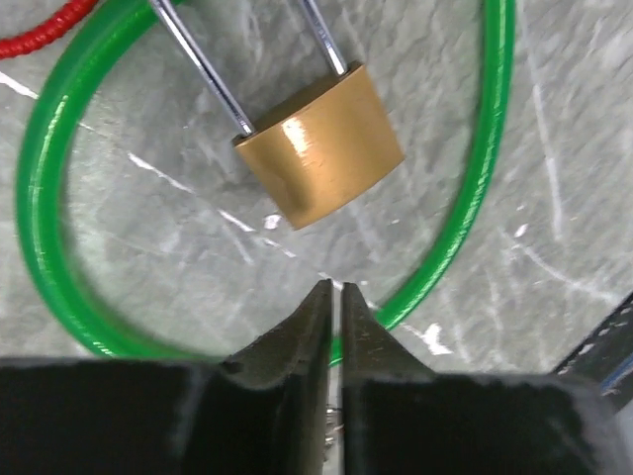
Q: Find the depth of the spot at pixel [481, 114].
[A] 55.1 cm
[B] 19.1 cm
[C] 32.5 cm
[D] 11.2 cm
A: B
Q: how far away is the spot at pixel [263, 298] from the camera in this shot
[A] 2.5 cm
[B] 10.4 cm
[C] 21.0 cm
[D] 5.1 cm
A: C
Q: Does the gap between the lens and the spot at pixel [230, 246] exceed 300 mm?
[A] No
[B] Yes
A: A
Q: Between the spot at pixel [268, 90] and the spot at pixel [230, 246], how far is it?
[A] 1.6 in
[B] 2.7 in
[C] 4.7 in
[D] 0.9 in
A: B
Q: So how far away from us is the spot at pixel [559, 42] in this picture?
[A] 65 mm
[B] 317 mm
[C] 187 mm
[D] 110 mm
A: C
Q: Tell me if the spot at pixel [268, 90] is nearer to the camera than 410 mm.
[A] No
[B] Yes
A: B
